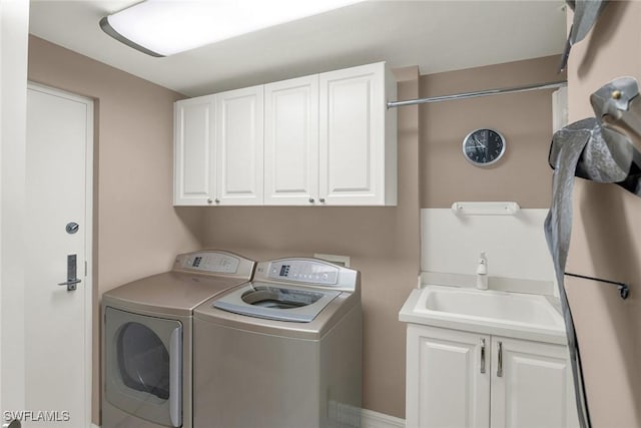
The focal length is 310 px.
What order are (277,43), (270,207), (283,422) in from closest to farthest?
1. (283,422)
2. (277,43)
3. (270,207)

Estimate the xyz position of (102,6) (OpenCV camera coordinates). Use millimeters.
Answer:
(-966, -920, 1371)

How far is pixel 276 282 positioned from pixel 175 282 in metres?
0.70

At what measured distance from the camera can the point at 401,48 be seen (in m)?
1.75

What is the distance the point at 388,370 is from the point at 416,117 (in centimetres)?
167

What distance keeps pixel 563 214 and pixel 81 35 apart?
2.19 meters

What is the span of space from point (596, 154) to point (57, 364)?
2.55 metres

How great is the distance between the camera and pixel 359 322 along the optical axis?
1958 millimetres

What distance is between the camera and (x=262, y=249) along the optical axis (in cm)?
248

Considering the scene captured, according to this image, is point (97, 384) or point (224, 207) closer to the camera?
point (97, 384)

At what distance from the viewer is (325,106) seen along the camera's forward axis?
6.07ft

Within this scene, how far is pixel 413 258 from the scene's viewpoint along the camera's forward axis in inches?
79.0

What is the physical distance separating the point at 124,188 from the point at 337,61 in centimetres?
162

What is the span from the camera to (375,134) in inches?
68.1

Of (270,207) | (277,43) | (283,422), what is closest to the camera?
(283,422)

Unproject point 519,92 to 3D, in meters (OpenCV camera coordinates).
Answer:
(1.19, -0.72, 1.84)

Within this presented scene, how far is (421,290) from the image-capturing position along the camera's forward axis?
194 cm

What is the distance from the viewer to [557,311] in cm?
154

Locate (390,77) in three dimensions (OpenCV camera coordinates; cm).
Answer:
(41, -80, 181)

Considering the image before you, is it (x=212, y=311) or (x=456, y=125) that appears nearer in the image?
(x=212, y=311)

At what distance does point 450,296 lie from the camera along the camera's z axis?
1.90 metres

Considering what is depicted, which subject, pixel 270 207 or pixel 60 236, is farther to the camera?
pixel 270 207

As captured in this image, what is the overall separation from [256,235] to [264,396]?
50.5 inches
